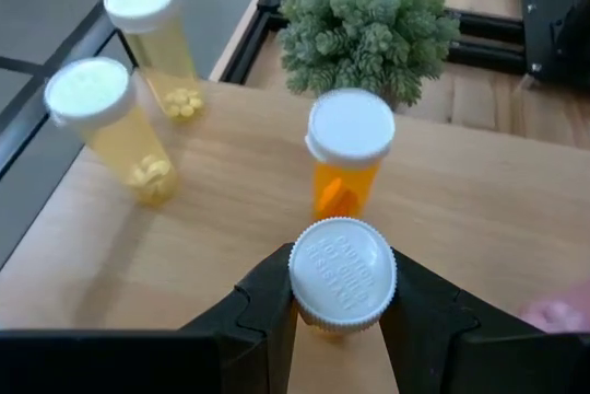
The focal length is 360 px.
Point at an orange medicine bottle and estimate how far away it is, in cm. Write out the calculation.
Position in the image: (349, 137)
Endpoints: (313, 155), (388, 150)
Size in pixels = √((388 − 313)² + (155 − 150)²) = 75 px
True size ≈ 2.2 cm
Distance = focal length × true size / size in pixels = 360 × 2.2 / 75 = 10.6 cm
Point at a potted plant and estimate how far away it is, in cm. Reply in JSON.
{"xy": [368, 44], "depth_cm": 25.8}
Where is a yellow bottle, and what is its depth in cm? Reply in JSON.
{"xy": [90, 91], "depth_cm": 11.1}
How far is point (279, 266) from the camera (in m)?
0.087
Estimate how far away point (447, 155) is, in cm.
17.3
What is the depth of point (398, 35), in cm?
26.6
